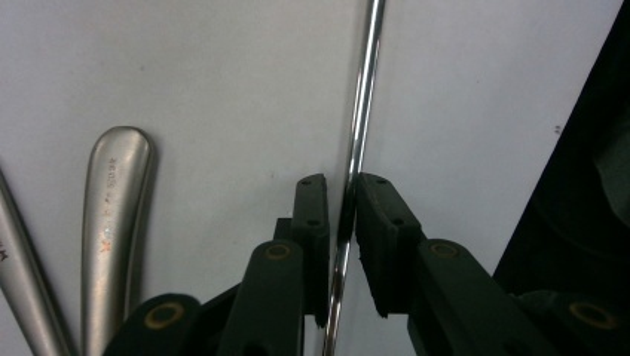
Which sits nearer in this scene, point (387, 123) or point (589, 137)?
point (387, 123)

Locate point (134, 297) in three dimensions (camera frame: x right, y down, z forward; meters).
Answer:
(-0.061, 0.040, 0.108)

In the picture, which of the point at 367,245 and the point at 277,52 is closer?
the point at 367,245

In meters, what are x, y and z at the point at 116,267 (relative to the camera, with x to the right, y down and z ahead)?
(-0.063, 0.028, 0.101)

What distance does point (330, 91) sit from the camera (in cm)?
11.3

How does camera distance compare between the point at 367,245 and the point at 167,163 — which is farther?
the point at 167,163

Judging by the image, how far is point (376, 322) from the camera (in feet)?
0.378

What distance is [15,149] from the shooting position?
105mm

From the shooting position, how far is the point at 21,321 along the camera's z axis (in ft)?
0.336

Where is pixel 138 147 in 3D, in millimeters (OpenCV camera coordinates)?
(-58, -10, 106)

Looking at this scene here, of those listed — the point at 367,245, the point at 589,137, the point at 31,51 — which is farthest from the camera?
the point at 589,137

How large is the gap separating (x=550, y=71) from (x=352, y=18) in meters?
0.078

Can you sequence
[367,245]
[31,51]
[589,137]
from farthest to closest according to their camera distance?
1. [589,137]
2. [31,51]
3. [367,245]

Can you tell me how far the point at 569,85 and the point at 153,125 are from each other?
0.153 metres

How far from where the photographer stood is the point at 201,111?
0.110m

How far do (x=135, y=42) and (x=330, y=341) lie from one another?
0.403ft

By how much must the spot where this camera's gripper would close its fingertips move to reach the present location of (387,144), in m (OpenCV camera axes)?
(0.016, -0.020, 0.002)

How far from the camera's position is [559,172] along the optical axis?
0.178 meters

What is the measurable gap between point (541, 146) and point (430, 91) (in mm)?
48

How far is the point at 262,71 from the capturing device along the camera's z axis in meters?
0.111

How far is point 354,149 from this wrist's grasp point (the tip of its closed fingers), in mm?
18

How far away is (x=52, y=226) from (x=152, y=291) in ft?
0.128

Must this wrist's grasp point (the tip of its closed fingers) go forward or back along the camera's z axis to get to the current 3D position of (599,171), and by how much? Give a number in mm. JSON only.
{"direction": "forward", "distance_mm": 64}

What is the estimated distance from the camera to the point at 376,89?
115 millimetres

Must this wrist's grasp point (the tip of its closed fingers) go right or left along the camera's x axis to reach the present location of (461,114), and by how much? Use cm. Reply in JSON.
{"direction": "right", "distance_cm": 4.4}

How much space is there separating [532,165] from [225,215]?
114mm

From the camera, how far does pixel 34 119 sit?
10.5 cm
